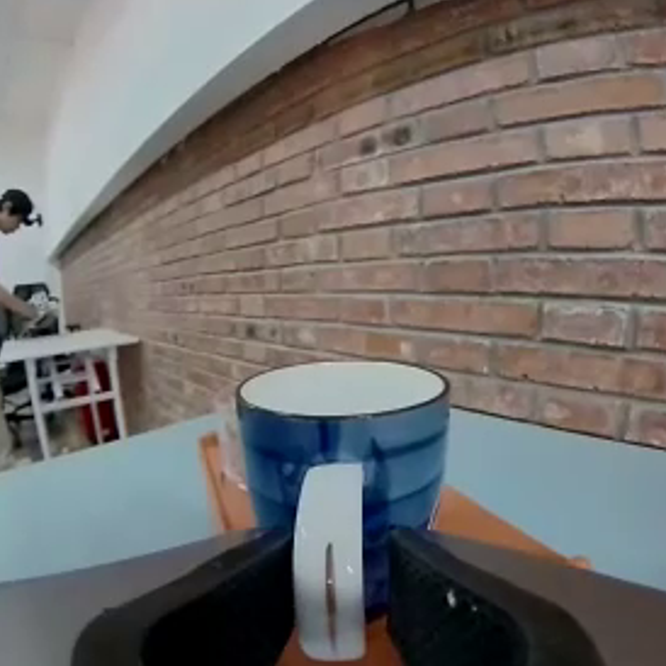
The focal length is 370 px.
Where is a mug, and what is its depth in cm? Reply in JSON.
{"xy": [341, 438], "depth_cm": 10.9}
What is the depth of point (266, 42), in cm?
55.9
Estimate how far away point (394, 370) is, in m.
0.145
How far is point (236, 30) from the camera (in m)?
0.588
